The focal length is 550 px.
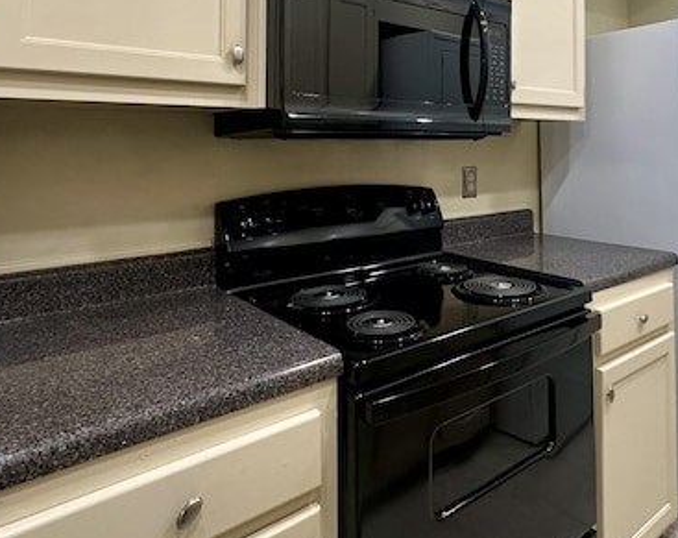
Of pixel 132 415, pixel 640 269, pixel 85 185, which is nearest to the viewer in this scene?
pixel 132 415

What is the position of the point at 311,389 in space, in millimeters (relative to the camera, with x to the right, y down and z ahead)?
(-41, 194, 977)

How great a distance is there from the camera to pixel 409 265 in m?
1.73

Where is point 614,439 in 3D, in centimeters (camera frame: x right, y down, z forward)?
(76, 46, 154)

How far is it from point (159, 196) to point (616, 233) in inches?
60.8

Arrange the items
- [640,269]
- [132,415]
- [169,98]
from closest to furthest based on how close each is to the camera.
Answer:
[132,415] → [169,98] → [640,269]

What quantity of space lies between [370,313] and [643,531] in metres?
1.16

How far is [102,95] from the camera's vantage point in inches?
41.3

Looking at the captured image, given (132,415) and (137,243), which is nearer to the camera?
(132,415)

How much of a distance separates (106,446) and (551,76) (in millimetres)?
1614

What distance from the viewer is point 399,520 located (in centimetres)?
106

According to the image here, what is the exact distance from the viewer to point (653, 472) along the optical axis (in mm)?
1698

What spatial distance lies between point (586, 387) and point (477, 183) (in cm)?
92

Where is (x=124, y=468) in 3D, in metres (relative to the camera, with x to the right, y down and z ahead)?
(-0.28, 0.26, 0.82)

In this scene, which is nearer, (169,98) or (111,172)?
(169,98)

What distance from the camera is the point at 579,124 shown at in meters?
2.00

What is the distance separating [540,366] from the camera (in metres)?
1.24

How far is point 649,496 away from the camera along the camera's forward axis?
66.7 inches

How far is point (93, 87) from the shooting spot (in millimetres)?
1037

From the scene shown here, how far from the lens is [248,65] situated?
1.17 metres

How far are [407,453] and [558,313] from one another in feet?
1.66

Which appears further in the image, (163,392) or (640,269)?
(640,269)

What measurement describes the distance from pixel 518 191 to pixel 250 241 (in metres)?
1.21
